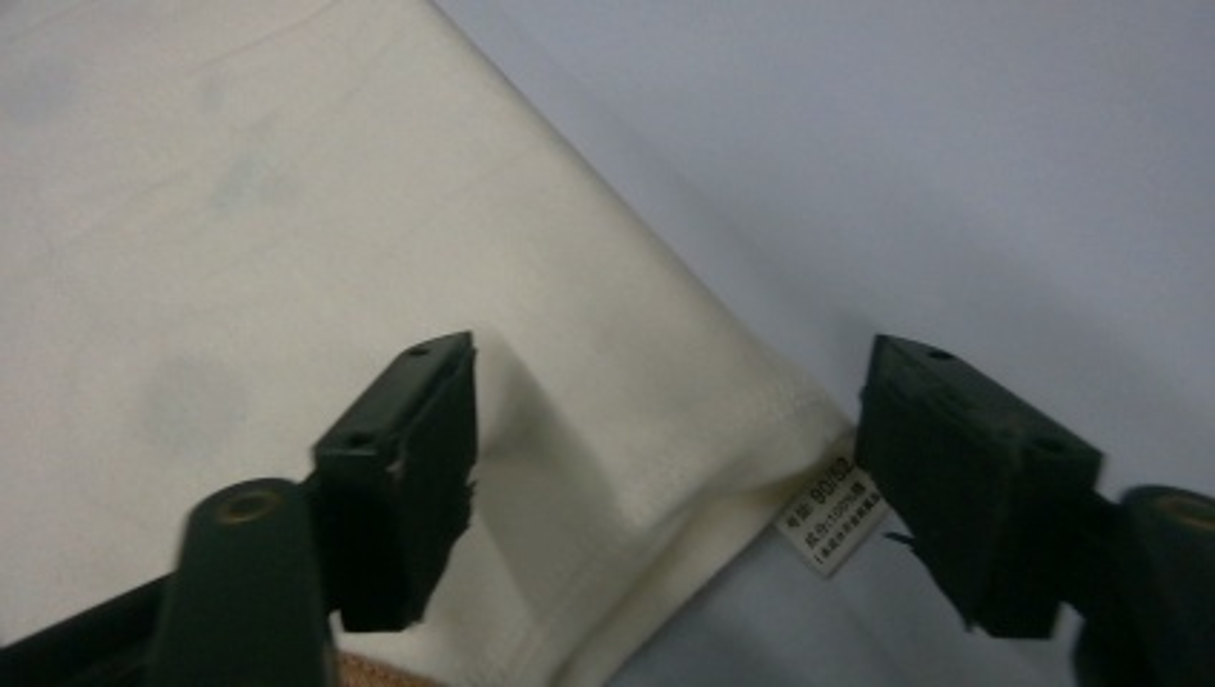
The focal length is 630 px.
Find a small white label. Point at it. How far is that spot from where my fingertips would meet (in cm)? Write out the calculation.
Where the fingertips would meet: at (655, 379), depth: about 11.2 cm
Small white label: at (835, 519), depth: about 10.4 cm
Forward = object depth - fingertip depth = 10.4 - 11.2 = -0.8 cm
Right of the fingertips: about 3.0 cm
Down from the fingertips: about 2.3 cm
Distance = sqrt(forward^2 + right^2 + down^2) = sqrt((-0.8)^2 + 3.0^2 + 2.3^2) = 3.9 cm
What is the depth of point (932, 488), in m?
0.074
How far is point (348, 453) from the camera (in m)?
0.063
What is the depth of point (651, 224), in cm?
12.9
